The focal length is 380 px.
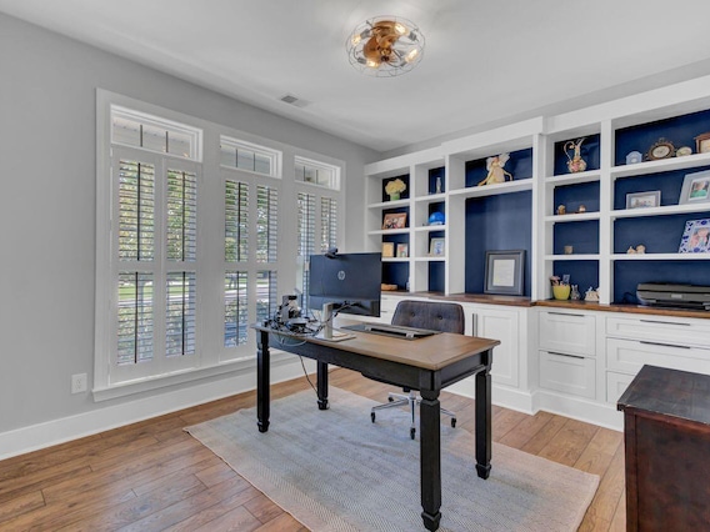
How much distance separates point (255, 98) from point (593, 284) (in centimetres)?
346

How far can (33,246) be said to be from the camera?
245cm

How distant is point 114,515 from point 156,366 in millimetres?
1298

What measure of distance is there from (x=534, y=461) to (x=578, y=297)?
1.67 m

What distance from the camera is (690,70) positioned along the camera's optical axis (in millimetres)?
2779

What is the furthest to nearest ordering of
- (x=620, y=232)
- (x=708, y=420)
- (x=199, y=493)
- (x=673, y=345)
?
(x=620, y=232)
(x=673, y=345)
(x=199, y=493)
(x=708, y=420)

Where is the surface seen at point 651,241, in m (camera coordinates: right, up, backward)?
(2.39, 0.20, -2.99)

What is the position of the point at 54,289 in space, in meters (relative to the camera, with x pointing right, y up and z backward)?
(-1.99, -0.15, -2.53)

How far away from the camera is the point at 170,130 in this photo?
3.15 meters

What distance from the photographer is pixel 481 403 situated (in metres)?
2.05

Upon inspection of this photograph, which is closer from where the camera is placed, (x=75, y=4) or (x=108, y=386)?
(x=75, y=4)

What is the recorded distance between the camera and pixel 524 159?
3.71m

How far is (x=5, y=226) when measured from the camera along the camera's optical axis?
93.0 inches

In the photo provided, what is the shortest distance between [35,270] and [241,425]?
1.71 meters

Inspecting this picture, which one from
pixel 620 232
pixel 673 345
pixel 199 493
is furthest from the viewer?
pixel 620 232

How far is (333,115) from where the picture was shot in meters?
3.84

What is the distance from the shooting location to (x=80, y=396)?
265cm

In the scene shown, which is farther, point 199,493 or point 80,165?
point 80,165

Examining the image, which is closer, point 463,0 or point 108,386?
point 463,0

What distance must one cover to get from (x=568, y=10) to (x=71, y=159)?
330 cm

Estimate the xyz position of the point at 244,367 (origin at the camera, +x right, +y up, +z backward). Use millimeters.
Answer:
(-1030, -950, -3532)

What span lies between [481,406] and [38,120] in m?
3.27

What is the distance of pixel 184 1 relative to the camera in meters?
2.19
